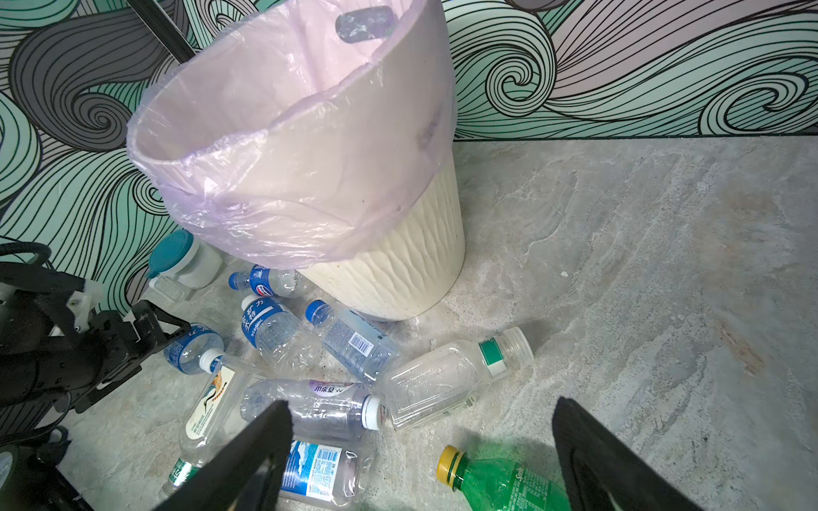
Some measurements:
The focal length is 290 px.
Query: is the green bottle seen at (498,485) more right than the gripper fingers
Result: yes
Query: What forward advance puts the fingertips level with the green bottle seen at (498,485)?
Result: approx. 2.9 in
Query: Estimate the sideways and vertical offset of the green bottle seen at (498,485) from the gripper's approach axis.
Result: right: 2.7 in / down: 7.5 in
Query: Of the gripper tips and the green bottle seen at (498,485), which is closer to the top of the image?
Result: the gripper tips
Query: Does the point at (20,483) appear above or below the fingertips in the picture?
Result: below
